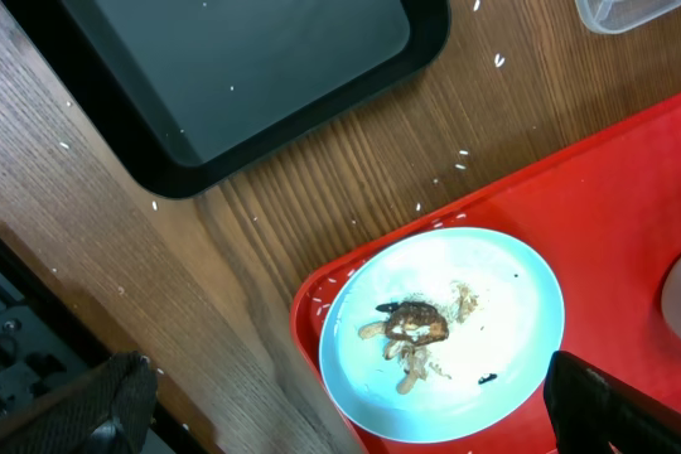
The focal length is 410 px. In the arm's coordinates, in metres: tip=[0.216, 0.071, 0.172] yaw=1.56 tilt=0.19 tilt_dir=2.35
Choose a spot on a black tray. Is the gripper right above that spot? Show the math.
Black tray: pixel (174, 177)
Spot straight below the gripper: (311, 189)
Error right in the picture ≈ -0.081 m
Error up in the picture ≈ 0.012 m
Picture right, in the arm's axes = (cos(yaw), sin(yaw)) = (cos(1.56), sin(1.56)) = (0.011, 1.000)
Picture up, in the arm's axes = (-sin(yaw), cos(yaw)) = (-1.000, 0.011)
Move = error right · picture right + error up · picture up = -0.081 · (0.011, 1.000) + 0.012 · (-1.000, 0.011) = (-0.013, -0.081) m
Target = tip + move = (0.216, 0.071) + (-0.013, -0.081) = (0.203, -0.010) m
Distance to move = √((-0.013)² + (-0.081)²) = 0.082 m
Lined up (within 0.02 m)? 0.082 ≥ 0.02, so no
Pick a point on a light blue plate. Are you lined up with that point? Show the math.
Light blue plate: pixel (477, 256)
Spot straight below the gripper: (311, 189)
Error right in the picture ≈ 0.117 m
Error up in the picture ≈ -0.050 m
Picture right, in the arm's axes = (cos(yaw), sin(yaw)) = (cos(1.56), sin(1.56)) = (0.011, 1.000)
Picture up, in the arm's axes = (-sin(yaw), cos(yaw)) = (-1.000, 0.011)
Move = error right · picture right + error up · picture up = 0.117 · (0.011, 1.000) + (-0.050) · (-1.000, 0.011) = (0.051, 0.116) m
Target = tip + move = (0.216, 0.071) + (0.051, 0.116) = (0.267, 0.187) m
Distance to move = √(0.051² + 0.116²) = 0.127 m
Lined up (within 0.02 m)? 0.127 ≥ 0.02, so no
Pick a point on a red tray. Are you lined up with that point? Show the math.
Red tray: pixel (619, 201)
Spot straight below the gripper: (311, 189)
Error right in the picture ≈ 0.228 m
Error up in the picture ≈ -0.014 m
Picture right, in the arm's axes = (cos(yaw), sin(yaw)) = (cos(1.56), sin(1.56)) = (0.011, 1.000)
Picture up, in the arm's axes = (-sin(yaw), cos(yaw)) = (-1.000, 0.011)
Move = error right · picture right + error up · picture up = 0.228 · (0.011, 1.000) + (-0.014) · (-1.000, 0.011) = (0.017, 0.228) m
Target = tip + move = (0.216, 0.071) + (0.017, 0.228) = (0.233, 0.299) m
Distance to move = √(0.017² + 0.228²) = 0.229 m
Lined up (within 0.02 m)? 0.229 ≥ 0.02, so no
